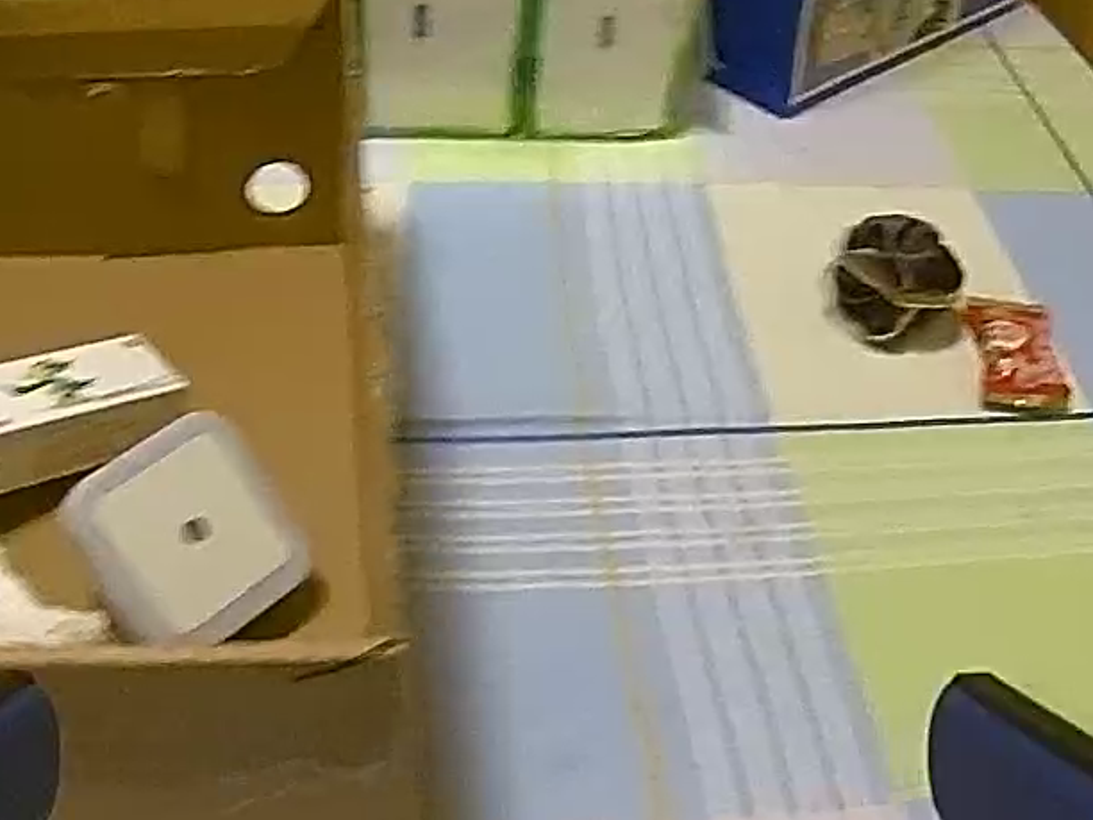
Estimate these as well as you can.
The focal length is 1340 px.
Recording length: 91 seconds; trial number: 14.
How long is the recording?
91 seconds
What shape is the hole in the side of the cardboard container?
Round
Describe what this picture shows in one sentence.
An open cardboard box with a few items in it sits on a checked tablecloth, beside a small red packet, a dark bundled object and some boxes at the back.
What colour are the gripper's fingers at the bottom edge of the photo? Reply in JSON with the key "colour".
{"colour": "dark blue"}
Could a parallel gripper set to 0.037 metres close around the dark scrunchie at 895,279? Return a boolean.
False
